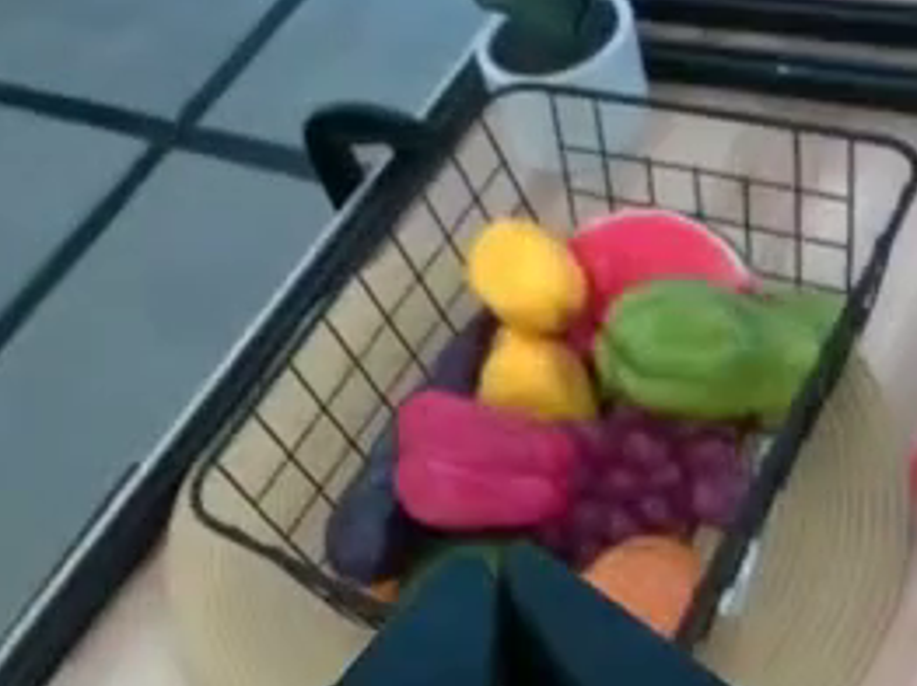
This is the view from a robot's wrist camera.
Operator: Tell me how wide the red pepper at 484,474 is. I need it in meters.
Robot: Around 0.051 meters.
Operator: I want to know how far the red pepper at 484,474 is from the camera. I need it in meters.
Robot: Around 0.488 meters.
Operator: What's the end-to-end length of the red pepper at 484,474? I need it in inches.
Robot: Around 3.0 inches.
